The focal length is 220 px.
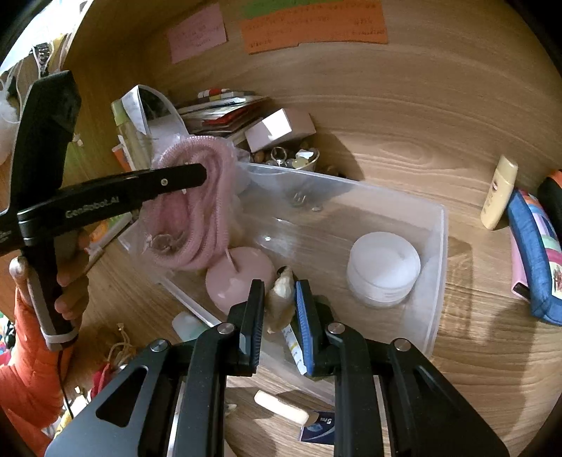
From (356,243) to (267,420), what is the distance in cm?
16.3

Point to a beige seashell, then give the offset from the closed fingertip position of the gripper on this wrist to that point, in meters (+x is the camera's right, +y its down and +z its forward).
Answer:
[281, 299], offset (0.001, -0.002, -0.018)

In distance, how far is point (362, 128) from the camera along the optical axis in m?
0.259

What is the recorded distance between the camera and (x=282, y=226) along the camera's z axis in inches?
10.41

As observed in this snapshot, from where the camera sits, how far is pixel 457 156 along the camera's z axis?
204mm

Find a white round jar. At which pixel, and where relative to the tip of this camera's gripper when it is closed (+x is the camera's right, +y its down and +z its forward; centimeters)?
(383, 271), offset (8.4, -0.7, 2.9)

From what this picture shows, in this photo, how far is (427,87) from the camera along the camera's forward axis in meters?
0.172

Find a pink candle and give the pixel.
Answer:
(239, 278)

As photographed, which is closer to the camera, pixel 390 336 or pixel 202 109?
pixel 390 336

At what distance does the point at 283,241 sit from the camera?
9.65 inches

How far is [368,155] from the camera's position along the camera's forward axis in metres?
0.282

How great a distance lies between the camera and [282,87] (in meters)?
0.270

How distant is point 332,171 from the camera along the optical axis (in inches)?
12.47

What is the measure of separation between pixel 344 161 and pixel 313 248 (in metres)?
0.159

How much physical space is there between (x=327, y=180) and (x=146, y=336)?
239 millimetres

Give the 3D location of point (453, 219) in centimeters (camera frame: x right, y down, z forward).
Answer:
(23.6, -1.9, 22.0)

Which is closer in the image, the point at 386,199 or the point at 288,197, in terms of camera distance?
the point at 386,199

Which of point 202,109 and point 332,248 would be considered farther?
point 202,109

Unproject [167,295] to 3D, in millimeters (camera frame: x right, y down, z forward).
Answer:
(-123, 69, 214)

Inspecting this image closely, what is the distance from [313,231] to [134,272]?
24.6cm
